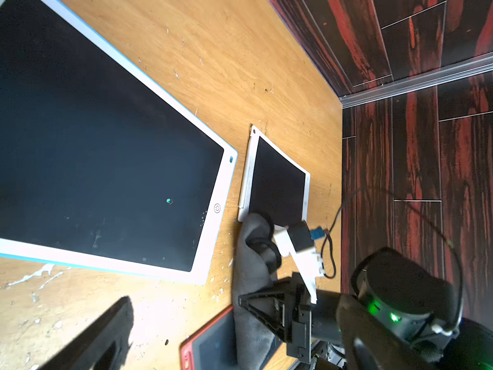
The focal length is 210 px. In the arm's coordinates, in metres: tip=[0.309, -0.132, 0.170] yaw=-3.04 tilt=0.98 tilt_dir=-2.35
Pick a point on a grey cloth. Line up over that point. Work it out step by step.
Grey cloth: at (251, 277)
Where the gripper would land: (106, 254)
Error right in the image ≈ 0.186 m
Error up in the image ≈ -0.057 m
Image right, in the arm's axes = (cos(yaw), sin(yaw)) = (cos(-3.04), sin(-3.04)) = (-0.995, -0.101)
Image up, in the arm's axes = (-sin(yaw), cos(yaw)) = (0.101, -0.995)
Move = error right × image right + error up × image up = 0.186 × (-0.995, -0.101) + (-0.057) × (0.101, -0.995) = (-0.191, 0.038) m
Target = tip + move = (0.309, -0.132) + (-0.191, 0.038) = (0.118, -0.094) m
Length of the move = √((-0.191)² + 0.038²) = 0.195 m
Lined up before moving (within 0.02 m)? 0.195 ≥ 0.02, so no
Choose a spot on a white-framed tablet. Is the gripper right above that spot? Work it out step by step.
White-framed tablet: at (37, 249)
Where the gripper would land: (106, 254)
Error right in the image ≈ -0.050 m
Error up in the image ≈ 0.011 m
Image right, in the arm's axes = (cos(yaw), sin(yaw)) = (cos(-3.04), sin(-3.04)) = (-0.995, -0.101)
Image up, in the arm's axes = (-sin(yaw), cos(yaw)) = (0.101, -0.995)
Move = error right × image right + error up × image up = -0.050 × (-0.995, -0.101) + 0.011 × (0.101, -0.995) = (0.051, -0.006) m
Target = tip + move = (0.309, -0.132) + (0.051, -0.006) = (0.360, -0.138) m
Length of the move = √(0.051² + (-0.006)²) = 0.051 m
Lined up (within 0.02 m)? 0.051 ≥ 0.02, so no
